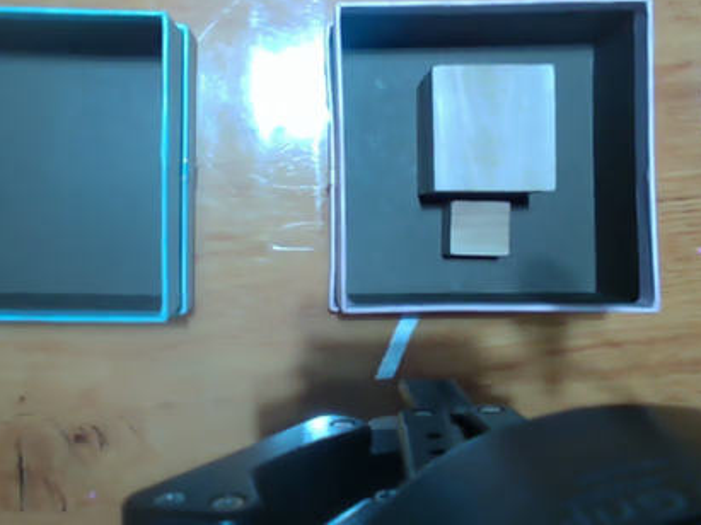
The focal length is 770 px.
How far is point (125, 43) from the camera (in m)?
0.41
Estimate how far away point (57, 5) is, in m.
0.43
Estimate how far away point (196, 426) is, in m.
0.44
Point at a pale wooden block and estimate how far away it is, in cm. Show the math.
Location: (478, 237)
Edge pixels: (447, 229), (509, 229)
Span in the image = 509 - 447 = 62 px
Real span ≈ 3.1 cm
Depth = focal length · real span / span in the image = 770 · 3.1 / 62 = 38.5 cm
